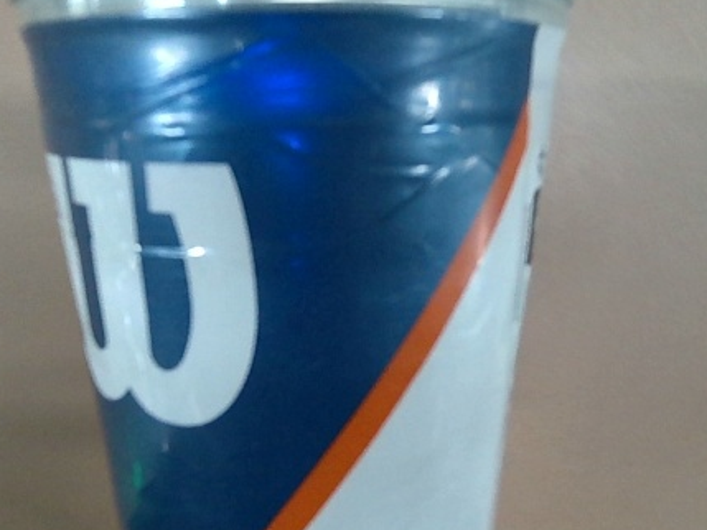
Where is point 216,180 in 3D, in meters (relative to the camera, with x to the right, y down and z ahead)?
(-0.015, -0.009, 0.072)

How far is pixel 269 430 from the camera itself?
0.078 meters

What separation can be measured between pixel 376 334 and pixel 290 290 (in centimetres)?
1.2

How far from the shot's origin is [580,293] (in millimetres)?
260

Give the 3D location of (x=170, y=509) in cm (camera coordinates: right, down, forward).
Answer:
(-2.5, 3.3, 8.5)

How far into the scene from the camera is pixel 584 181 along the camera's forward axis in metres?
0.250

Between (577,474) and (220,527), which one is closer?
(220,527)

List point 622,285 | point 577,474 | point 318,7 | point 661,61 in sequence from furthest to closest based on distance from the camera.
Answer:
point 577,474, point 622,285, point 661,61, point 318,7

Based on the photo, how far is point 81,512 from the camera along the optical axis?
11.76 inches

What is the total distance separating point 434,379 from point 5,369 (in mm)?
263

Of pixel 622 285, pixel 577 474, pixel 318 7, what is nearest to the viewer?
pixel 318 7

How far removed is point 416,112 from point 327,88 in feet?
0.035

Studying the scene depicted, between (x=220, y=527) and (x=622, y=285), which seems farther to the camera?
(x=622, y=285)

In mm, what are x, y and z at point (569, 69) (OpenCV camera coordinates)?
(81, -73, 241)

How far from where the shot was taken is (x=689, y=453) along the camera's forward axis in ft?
0.898

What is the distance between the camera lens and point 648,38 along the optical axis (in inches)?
9.30

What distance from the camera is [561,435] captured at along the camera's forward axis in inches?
10.84

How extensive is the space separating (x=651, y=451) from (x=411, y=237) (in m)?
0.251

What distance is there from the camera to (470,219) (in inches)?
3.12

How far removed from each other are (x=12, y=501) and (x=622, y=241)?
30.0 centimetres

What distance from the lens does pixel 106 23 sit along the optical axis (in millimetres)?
72

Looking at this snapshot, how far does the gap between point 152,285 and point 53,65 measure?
0.029 m

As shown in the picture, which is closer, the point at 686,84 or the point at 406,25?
the point at 406,25
